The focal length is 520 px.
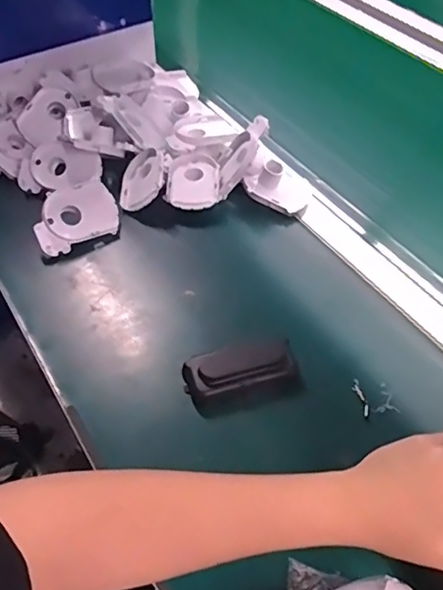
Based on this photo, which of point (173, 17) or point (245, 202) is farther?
point (173, 17)

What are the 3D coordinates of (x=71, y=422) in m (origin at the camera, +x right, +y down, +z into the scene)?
(-0.141, 0.119, 0.481)

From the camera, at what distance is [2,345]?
0.719m

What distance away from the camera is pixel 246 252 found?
0.619m

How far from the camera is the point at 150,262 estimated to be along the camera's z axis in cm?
59.6

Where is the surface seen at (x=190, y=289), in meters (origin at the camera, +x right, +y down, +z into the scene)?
(-0.033, -0.006, 0.560)

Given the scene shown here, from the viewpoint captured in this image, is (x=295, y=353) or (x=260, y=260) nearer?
(x=295, y=353)

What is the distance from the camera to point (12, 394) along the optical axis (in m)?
0.723

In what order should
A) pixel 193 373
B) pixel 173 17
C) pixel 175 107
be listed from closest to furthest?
1. pixel 193 373
2. pixel 175 107
3. pixel 173 17

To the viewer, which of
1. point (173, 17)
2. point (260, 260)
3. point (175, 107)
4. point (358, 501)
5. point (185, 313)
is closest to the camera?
point (358, 501)

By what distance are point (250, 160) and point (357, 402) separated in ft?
0.986

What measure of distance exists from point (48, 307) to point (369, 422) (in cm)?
34.5

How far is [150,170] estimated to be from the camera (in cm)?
64.0

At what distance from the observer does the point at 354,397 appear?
48.6 centimetres

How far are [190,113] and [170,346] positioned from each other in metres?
0.339

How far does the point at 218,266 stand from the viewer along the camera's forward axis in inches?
23.45

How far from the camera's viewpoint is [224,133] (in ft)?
2.286

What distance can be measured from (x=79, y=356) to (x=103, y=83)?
0.409 metres

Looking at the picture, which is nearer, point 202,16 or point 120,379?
point 120,379

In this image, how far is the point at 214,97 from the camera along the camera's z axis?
159.5 centimetres

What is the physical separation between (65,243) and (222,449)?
29.8 centimetres

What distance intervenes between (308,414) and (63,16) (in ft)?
2.524

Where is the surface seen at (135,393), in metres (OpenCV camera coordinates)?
(-0.082, 0.095, 0.494)
